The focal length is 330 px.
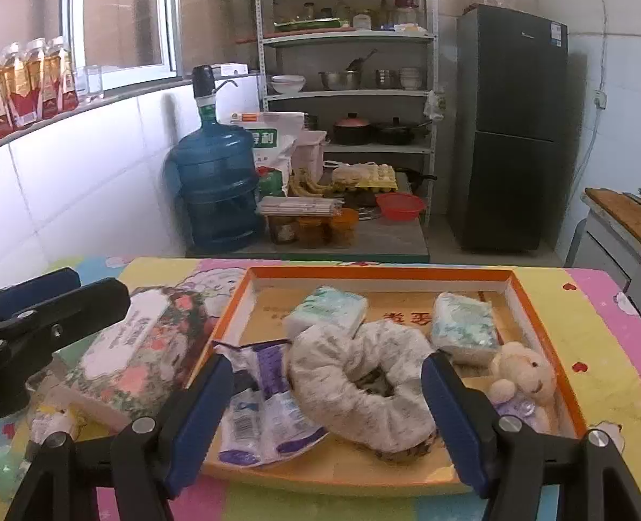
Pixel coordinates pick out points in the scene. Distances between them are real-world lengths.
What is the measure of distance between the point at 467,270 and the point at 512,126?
161.2 centimetres

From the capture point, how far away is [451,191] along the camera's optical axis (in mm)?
2130

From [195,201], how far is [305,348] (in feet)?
2.913

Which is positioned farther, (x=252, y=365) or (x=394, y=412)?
(x=252, y=365)

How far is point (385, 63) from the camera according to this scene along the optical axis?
5.992 ft

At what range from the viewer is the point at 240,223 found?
1.051 meters

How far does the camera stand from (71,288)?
0.155 metres

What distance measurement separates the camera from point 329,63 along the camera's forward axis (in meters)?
1.875

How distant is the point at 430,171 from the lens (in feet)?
6.075

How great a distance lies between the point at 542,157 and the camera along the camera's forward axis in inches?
59.88

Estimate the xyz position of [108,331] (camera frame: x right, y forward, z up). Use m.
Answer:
(-0.190, 0.246, -0.062)

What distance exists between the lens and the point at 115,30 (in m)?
0.690

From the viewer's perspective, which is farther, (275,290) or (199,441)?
(275,290)

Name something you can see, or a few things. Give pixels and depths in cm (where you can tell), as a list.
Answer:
- dark fridge [510,129]: 147.7 cm
- purple packet [257,403]: 21.2 cm
- small plush toy [521,372]: 19.7 cm
- metal shelf rack [348,55]: 182.8 cm
- crumpled cloth ring [359,377]
- blue water jug [217,182]

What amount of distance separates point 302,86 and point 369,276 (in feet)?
5.741

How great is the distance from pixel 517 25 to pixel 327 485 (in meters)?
1.928

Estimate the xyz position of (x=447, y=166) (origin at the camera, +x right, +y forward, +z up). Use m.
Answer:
(0.870, 2.086, 0.647)

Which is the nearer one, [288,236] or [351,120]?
[288,236]
